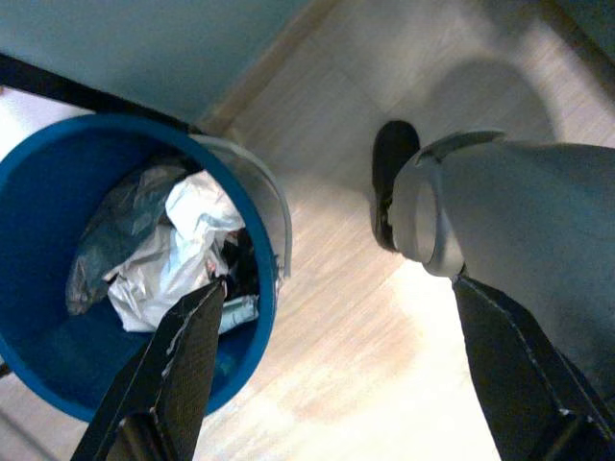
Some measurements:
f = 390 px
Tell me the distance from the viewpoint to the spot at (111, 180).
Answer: 45.9cm
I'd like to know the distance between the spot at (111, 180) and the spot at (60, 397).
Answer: 23.9cm
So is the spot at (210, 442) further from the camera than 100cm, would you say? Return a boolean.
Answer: False
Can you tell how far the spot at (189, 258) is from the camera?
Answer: 43.6cm
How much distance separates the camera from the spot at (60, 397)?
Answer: 39.7cm
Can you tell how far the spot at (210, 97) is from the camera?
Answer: 53.6cm
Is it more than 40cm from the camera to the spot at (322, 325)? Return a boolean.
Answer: True
